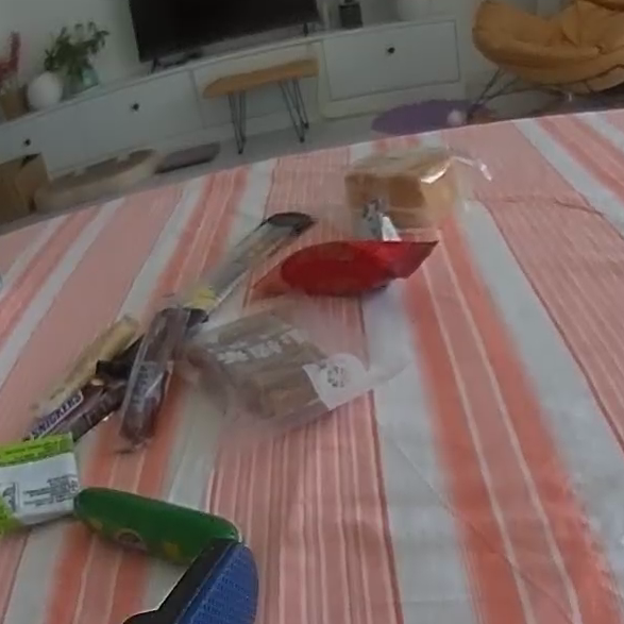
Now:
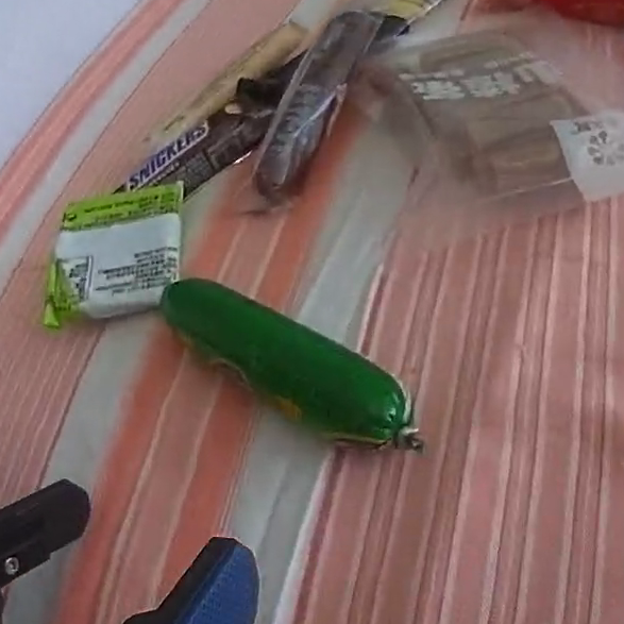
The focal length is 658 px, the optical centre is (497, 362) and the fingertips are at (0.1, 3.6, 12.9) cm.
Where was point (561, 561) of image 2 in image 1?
[344, 604]
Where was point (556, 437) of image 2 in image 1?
[330, 542]
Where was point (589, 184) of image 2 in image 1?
[330, 399]
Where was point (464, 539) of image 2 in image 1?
[285, 604]
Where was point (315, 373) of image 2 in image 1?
[185, 527]
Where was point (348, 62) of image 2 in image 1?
[171, 344]
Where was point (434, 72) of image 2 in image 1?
[228, 346]
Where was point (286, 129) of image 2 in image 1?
[138, 392]
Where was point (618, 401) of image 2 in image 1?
[364, 517]
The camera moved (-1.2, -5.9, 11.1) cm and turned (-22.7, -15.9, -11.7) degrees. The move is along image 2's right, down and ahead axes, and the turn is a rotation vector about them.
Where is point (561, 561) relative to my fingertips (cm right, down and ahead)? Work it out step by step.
Same point in image 1: (344, 604)
Lens distortion: significant, but it mostly cancels in the depth
Without the rotation = (344, 604) rotated by (22.7, 15.9, 11.7) degrees = (517, 316)
Shift in y = 316 - 561 = -245 px
Pixels from centre = 316 - 362 = -46 px
Depth = (focal length × move down - pixels from centre × move ahead) / shift = (658 × (-5.9) - (-46) × 11.1) / (-245) = (-3882.2 - (-510.6)) / (-245) = -3371.6 / (-245) = 13.8 cm
Right of the camera = (x - centre x) × depth / focal length = (561 - 497) × 13.8 / 658 = 1.3 cm
Down from the camera = (y - centre y) × depth / focal length = (561 - 362) × 13.8 / 658 = 4.2 cm
Offset = (right, down, depth) - fingertips = (1.3, 4.2, 13.8) - (0.1, 3.6, 12.9) = (1.2, 0.6, 0.9) cm
Between the fingers? maybe
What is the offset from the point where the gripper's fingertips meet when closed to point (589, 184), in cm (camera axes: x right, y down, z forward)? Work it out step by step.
Same point in image 1: (330, 399)
Lens distortion: too large to triangulate
Estimated depth ≈ 20.1 cm
Right of the camera ≈ 2.9 cm
Down from the camera ≈ -5.6 cm
Offset = (right, down, depth) - fingertips = (2.9, -5.6, 20.1) - (0.1, 3.6, 12.9) = (2.8, -9.2, 7.2) cm
Between the fingers? no
